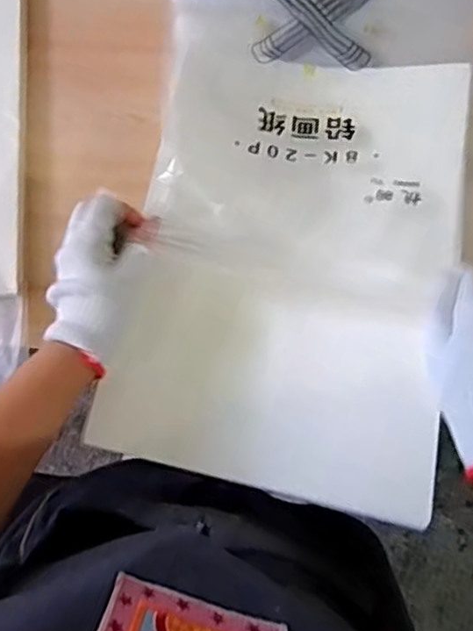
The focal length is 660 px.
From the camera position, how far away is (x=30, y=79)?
23.69 inches

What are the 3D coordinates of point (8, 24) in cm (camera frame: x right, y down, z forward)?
(-22.7, -29.0, 60.6)

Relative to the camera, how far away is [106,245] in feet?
1.635

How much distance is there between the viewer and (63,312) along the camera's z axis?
49.8cm

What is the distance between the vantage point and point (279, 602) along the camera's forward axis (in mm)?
341

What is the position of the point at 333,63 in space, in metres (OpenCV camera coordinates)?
(0.088, -0.232, 0.581)

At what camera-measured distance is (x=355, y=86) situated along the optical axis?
571 millimetres

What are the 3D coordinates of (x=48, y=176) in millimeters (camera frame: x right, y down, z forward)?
(-175, -131, 588)

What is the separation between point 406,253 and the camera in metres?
0.509

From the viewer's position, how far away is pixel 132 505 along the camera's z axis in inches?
19.45

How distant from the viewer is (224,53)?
0.576 m

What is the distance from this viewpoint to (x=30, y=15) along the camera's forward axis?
0.612 m

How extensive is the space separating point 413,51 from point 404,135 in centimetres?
10.6

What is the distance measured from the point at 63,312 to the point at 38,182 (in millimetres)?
158

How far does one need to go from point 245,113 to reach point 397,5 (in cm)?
19.0
